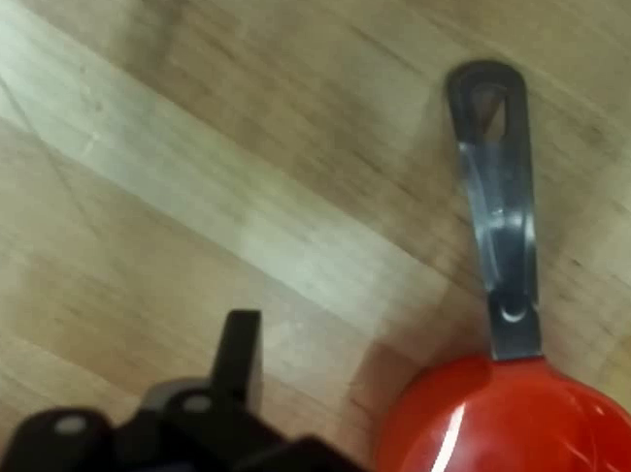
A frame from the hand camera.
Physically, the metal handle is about 3 inches in length.
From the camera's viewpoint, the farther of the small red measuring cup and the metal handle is the small red measuring cup.
